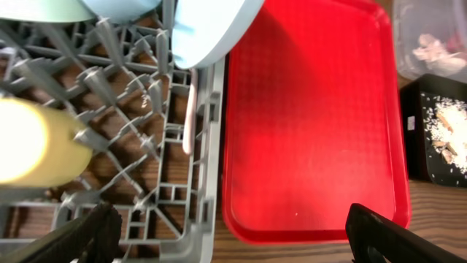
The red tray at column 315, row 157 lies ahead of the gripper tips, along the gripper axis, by 22.6 cm.
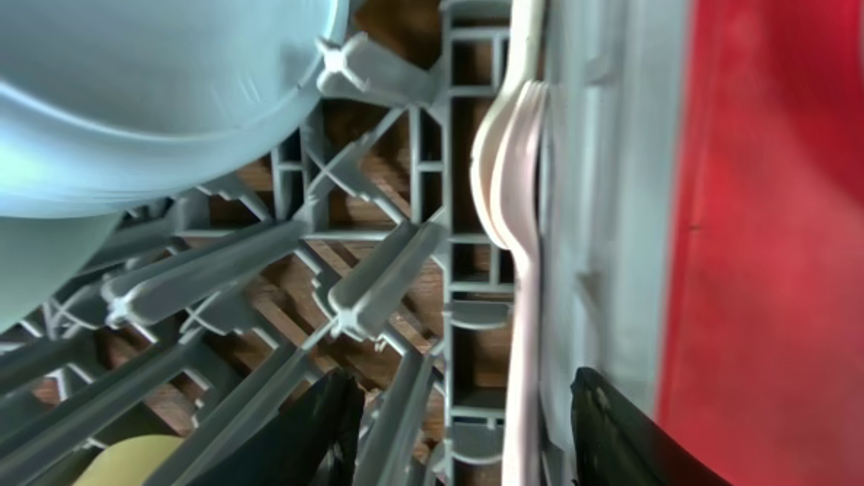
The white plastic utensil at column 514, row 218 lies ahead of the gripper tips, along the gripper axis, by 7.2 cm.
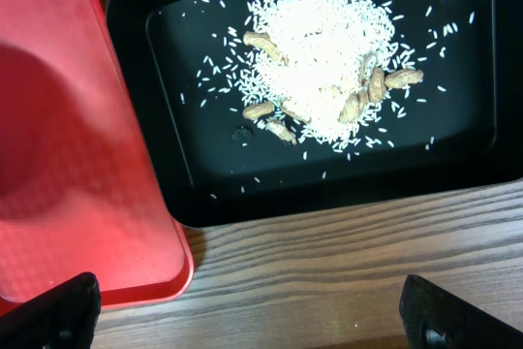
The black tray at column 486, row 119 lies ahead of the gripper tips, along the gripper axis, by 15.6 cm.
